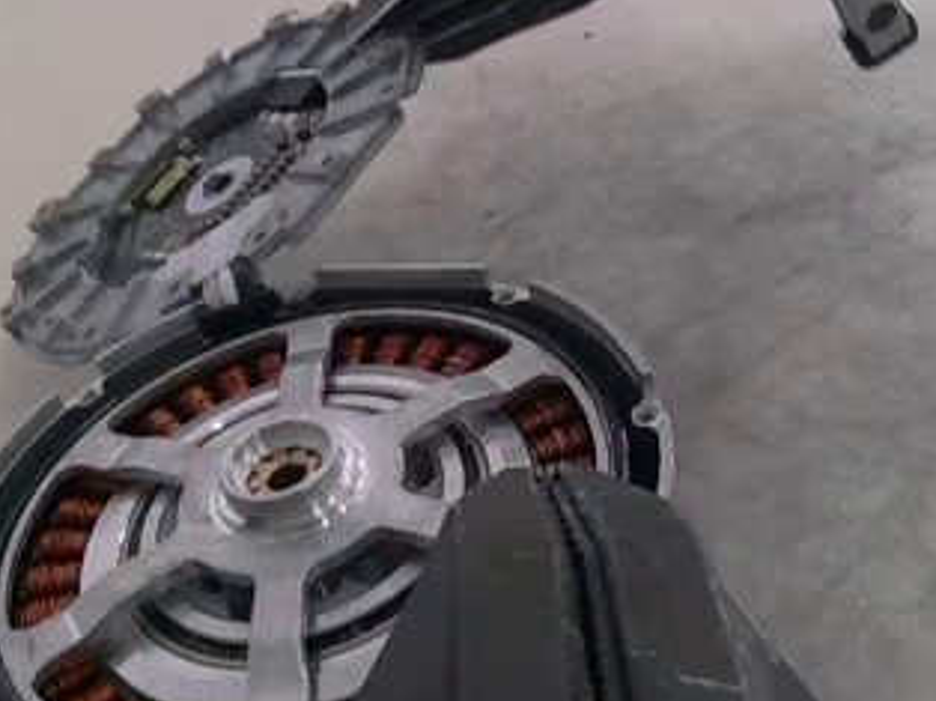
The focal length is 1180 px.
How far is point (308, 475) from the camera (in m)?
0.147
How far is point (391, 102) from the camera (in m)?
0.199
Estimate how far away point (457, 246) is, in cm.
23.8
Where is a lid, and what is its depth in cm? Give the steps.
Pixel: (225, 174)
Edge pixels: (39, 352), (351, 40)
Apparent size = √((351 - 39)² + (352 - 40)²) = 441 px
True size ≈ 7.8 cm
Depth = focal length × true size / apparent size = 1180 × 7.8 / 441 = 20.9 cm
